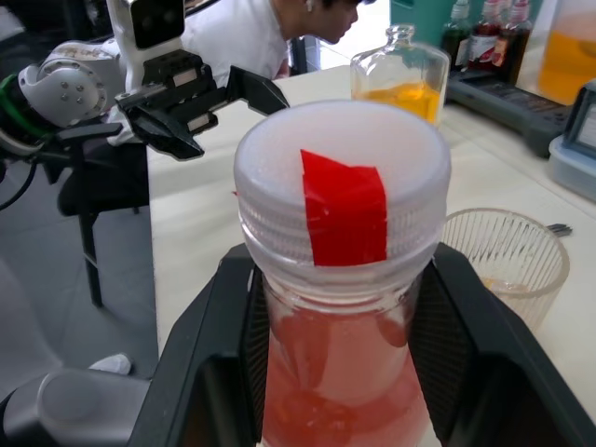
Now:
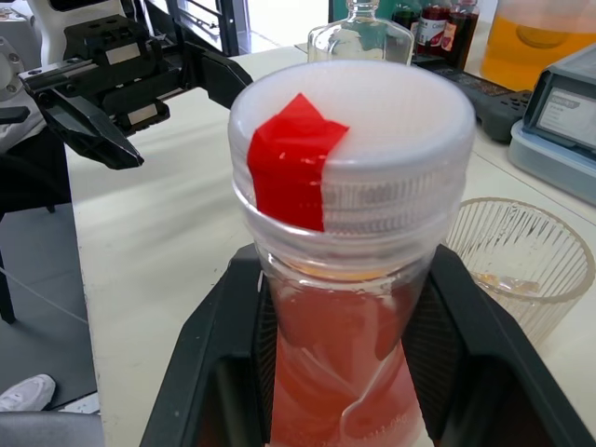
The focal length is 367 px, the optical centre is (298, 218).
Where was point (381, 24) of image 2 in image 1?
[417, 49]
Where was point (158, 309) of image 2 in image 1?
hidden
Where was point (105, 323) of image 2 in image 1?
[168, 296]
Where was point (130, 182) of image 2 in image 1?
[196, 187]
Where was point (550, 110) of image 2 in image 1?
[589, 126]
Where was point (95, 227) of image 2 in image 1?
[166, 220]
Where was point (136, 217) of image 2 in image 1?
[198, 215]
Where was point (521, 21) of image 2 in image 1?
[578, 34]
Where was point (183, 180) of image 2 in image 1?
hidden
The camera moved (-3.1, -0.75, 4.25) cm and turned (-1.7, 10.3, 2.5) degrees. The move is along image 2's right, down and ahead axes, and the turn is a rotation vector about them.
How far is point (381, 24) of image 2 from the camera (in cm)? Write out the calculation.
Match in image 1: (417, 49)
Lens distortion: small
Corrected for the turn = (417, 49) rotated by (1.7, -10.3, -2.5) degrees = (341, 39)
Shift in x = 341 - 381 = -40 px
Pixels from centre = 341 - 298 = 43 px
Depth = (focal length * move right - pixels from centre * move ahead) / shift = (367 * (-3.1) - 43 * 4.25) / (-40) = (-1137.7 - 182.75) / (-40) = -1320.45 / (-40) = 33.0 cm
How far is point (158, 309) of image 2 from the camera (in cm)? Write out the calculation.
Match in image 1: hidden, so can't triangulate
Depth ≈ 25.0 cm
